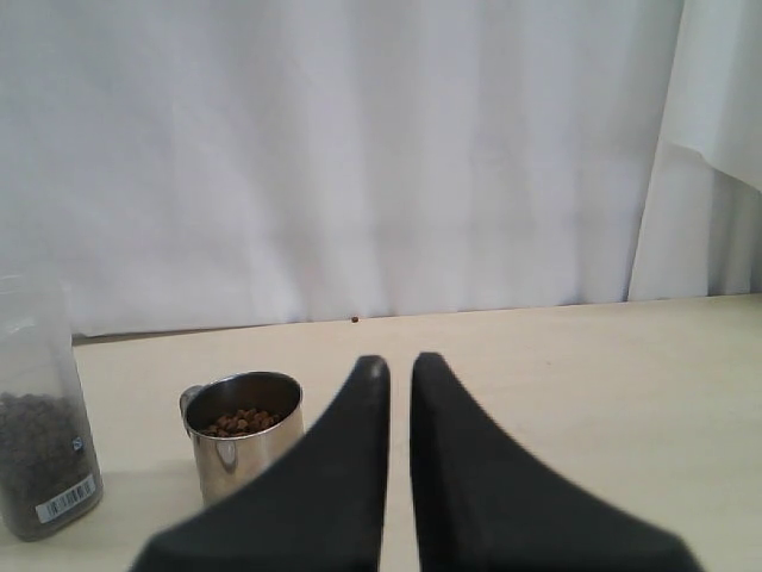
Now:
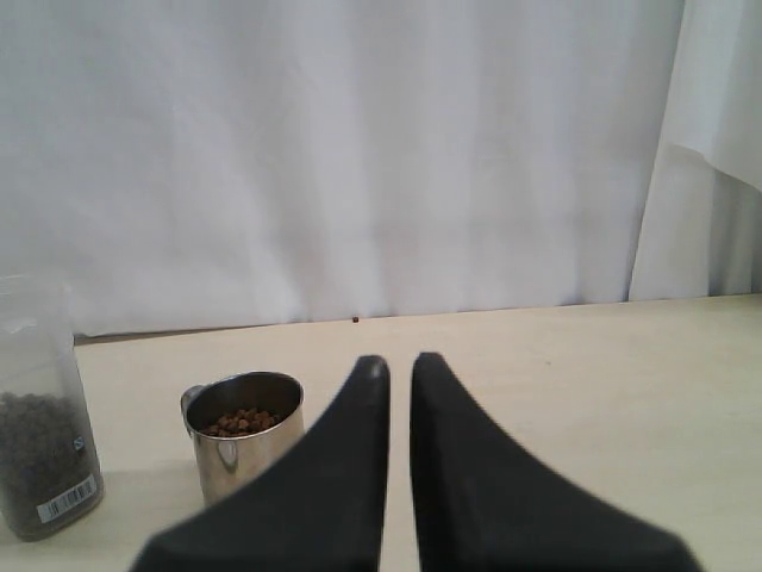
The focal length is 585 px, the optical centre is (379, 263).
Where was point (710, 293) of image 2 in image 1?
[709, 293]
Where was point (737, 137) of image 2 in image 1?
[736, 137]
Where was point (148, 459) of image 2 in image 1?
[147, 459]
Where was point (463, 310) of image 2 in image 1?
[463, 310]
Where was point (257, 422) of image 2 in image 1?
[256, 422]
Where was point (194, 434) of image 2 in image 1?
[193, 434]
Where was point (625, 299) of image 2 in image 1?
[625, 299]
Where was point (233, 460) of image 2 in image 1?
[233, 460]
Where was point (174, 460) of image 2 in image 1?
[174, 460]
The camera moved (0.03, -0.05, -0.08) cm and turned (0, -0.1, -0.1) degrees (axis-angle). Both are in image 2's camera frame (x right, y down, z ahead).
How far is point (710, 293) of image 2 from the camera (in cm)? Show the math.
Same point in image 1: (709, 293)
Lens distortion: small
Corrected for the turn = (709, 293) rotated by (0, 0.1, 0.1) degrees = (710, 294)
Parallax in y = 294 - 293 = 1 px, too small to triangulate
Depth ≈ 76.3 cm
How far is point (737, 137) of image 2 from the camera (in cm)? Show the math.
Same point in image 1: (736, 137)
Lens distortion: small
Corrected for the turn = (736, 137) rotated by (0, 0.1, 0.1) degrees = (738, 137)
Parallax in x = 738 - 737 = 1 px, too small to triangulate
Depth ≈ 67.7 cm
